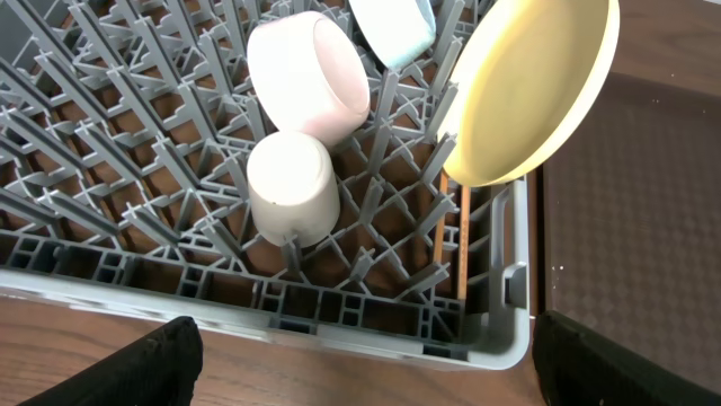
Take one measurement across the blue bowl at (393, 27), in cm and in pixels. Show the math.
Real size ≈ 6.9 cm
Opposite edges: (364, 35), (435, 35)
Apparent size = 435 - 364 = 71 px
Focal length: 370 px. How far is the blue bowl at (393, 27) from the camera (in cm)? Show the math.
Depth = focal length * real size / apparent size = 370 * 6.9 / 71 = 36.0 cm
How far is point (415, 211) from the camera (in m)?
0.36
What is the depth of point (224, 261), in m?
0.32
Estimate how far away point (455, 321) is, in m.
0.32
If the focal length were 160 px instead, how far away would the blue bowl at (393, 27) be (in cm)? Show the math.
Depth = focal length * real size / apparent size = 160 * 6.9 / 71 = 15.5 cm
